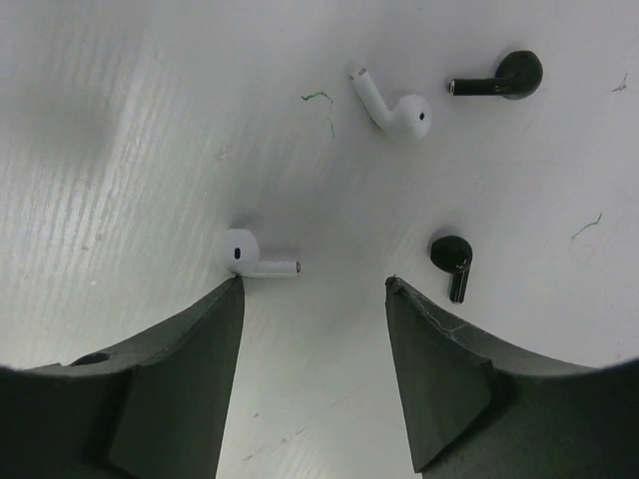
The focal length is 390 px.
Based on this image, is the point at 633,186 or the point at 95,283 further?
the point at 633,186

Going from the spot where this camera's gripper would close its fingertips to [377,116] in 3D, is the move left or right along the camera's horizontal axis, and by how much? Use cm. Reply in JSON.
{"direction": "right", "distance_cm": 2.2}

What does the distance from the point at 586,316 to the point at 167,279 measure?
19.7cm

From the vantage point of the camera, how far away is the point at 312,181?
144 millimetres

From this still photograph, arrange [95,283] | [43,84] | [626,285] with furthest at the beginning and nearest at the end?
1. [626,285]
2. [95,283]
3. [43,84]

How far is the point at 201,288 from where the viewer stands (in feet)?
0.490

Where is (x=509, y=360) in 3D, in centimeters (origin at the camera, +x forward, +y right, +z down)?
(7.1, 3.5, 2.2)

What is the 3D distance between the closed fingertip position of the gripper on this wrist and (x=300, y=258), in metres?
0.012

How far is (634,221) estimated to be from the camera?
0.586 feet

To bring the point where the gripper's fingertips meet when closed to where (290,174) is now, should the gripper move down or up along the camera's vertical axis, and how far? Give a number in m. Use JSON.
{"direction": "up", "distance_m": 0.041}

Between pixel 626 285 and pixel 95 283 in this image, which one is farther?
pixel 626 285

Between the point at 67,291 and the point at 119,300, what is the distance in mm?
18

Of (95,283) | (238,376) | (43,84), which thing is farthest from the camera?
(238,376)

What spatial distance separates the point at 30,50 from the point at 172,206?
0.198ft

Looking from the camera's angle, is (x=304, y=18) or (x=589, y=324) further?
(x=589, y=324)

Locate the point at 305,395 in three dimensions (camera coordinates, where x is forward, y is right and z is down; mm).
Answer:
(175, -6, 70)

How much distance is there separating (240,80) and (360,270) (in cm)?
8.4

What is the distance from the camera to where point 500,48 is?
14.1 centimetres

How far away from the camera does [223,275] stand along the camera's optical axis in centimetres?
14.9

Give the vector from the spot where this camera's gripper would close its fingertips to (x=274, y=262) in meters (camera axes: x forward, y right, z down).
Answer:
(0.002, -0.016, -0.008)

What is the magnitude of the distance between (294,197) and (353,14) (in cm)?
6.5

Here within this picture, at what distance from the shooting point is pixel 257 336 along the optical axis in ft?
0.526

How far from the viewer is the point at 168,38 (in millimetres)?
121

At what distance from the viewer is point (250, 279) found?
0.498 ft

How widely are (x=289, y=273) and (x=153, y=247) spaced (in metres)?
0.051

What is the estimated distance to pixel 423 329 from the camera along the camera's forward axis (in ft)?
0.318

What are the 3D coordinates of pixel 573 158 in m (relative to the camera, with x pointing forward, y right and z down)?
(0.162, 0.107, -0.035)
